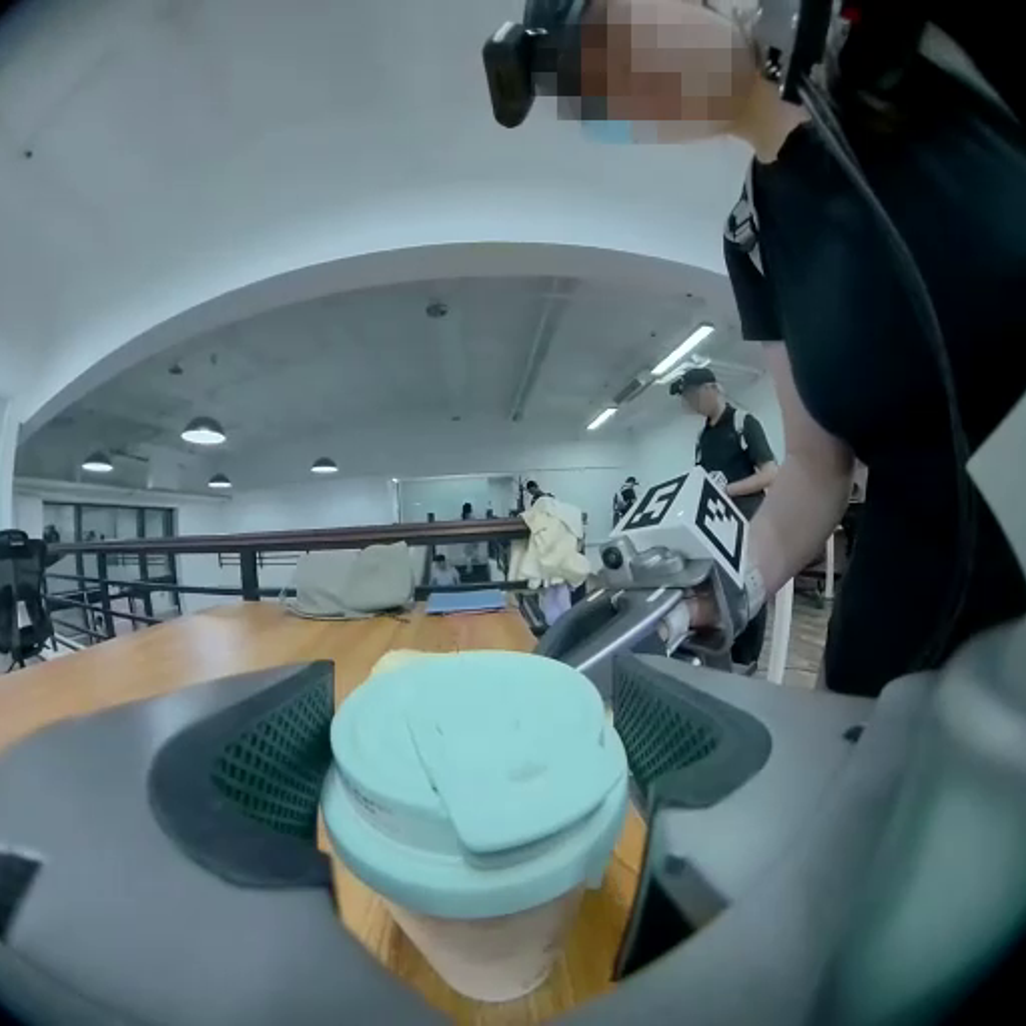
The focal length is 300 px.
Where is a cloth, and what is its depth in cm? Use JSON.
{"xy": [550, 562], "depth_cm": 93.1}
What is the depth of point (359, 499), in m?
5.620
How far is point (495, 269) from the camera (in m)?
1.179
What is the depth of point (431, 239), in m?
1.027
